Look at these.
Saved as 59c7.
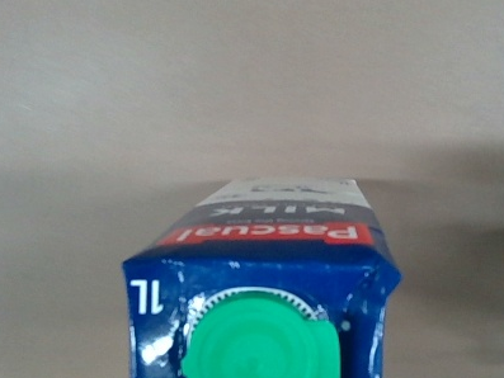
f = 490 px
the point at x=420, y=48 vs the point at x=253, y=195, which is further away the point at x=420, y=48
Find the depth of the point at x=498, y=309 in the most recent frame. 35.1 centimeters
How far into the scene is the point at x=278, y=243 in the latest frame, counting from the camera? 12.1 centimeters
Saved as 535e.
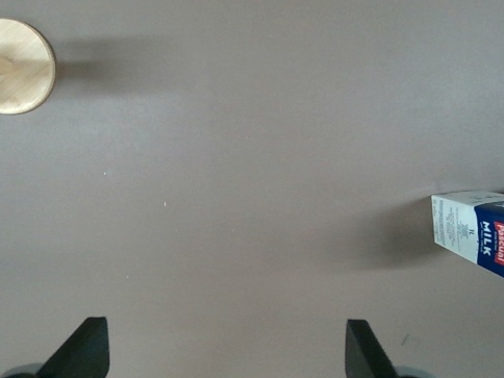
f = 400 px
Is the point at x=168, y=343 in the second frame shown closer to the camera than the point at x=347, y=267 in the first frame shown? nope
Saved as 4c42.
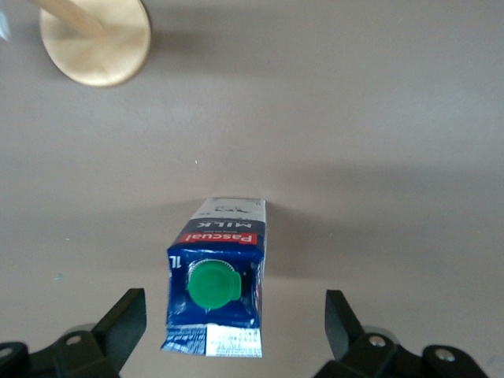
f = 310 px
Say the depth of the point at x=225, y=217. 29.2 centimeters
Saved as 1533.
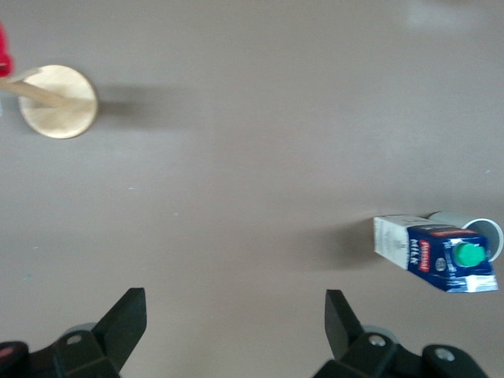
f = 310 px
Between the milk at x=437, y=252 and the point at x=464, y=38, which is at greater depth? the point at x=464, y=38
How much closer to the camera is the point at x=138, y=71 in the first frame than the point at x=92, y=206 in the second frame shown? 20.0 centimeters
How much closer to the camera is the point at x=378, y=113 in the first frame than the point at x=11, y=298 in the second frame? 23.6 centimeters
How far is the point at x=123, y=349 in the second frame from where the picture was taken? 59.6 centimeters
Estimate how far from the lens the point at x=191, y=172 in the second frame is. 56.7 centimeters
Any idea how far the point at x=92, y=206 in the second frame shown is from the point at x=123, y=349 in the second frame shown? 21.8 centimeters
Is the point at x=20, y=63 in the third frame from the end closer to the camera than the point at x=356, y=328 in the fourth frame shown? nope
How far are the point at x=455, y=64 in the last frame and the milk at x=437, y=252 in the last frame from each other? 38.9 centimeters
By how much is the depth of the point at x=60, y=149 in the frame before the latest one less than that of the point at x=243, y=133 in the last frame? 17.5 centimeters
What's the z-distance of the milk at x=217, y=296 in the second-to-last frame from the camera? 20.3 centimeters
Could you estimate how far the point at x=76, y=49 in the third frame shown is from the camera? 35.6 centimeters
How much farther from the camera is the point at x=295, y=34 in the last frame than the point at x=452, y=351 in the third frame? 45.6 centimeters
